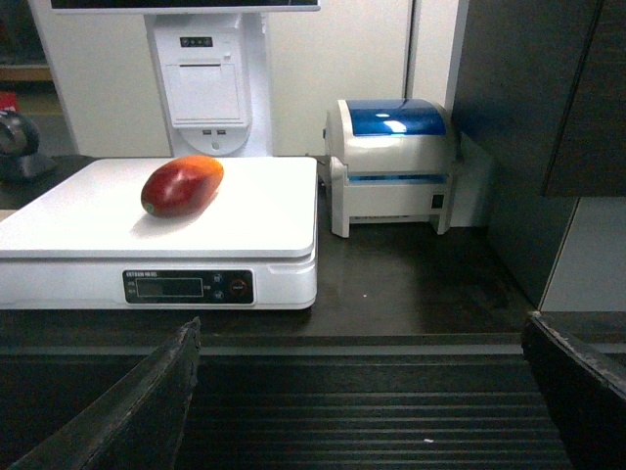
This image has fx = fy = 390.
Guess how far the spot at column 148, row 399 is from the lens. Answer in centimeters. 7.3 centimeters from the camera.
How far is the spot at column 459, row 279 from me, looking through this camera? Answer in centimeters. I'd estimate 48.6 centimeters.
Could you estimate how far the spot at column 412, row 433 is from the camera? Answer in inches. That's 19.4 inches.
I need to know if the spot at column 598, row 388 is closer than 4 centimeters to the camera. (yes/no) No
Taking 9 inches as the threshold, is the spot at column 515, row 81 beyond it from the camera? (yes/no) Yes
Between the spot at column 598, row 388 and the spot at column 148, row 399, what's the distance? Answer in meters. Estimated: 0.084 meters.
